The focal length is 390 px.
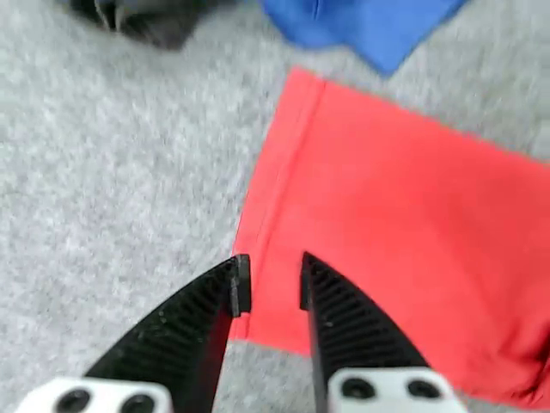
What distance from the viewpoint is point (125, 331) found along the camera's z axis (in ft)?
0.738

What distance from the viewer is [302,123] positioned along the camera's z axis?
0.655 ft

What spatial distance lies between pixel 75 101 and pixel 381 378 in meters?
0.189

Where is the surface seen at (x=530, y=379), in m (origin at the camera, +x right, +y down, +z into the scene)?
(0.157, 0.104, 0.229)

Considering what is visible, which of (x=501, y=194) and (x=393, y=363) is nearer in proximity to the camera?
(x=393, y=363)

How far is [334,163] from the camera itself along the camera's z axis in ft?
0.673

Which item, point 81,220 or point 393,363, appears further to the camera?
point 81,220

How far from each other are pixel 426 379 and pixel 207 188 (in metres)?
0.150

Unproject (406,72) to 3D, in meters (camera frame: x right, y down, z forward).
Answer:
(0.071, -0.065, 0.197)

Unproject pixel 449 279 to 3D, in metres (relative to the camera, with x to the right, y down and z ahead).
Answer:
(0.103, 0.043, 0.220)

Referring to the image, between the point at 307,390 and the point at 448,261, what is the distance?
0.111m

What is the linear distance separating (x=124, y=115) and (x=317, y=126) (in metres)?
0.099

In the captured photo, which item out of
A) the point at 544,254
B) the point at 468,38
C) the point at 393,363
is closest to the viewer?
the point at 393,363

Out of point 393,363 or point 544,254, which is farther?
point 544,254

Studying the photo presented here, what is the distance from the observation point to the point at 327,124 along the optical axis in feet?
0.656

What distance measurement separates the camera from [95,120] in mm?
199

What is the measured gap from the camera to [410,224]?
8.38 inches

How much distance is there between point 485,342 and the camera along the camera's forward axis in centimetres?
22.7

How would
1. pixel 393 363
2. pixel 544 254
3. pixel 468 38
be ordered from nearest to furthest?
pixel 393 363
pixel 468 38
pixel 544 254

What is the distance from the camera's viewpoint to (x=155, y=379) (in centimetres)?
7.9

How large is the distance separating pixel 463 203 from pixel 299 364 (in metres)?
0.130

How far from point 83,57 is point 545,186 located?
24.7 centimetres

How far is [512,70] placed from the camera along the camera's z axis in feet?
0.642
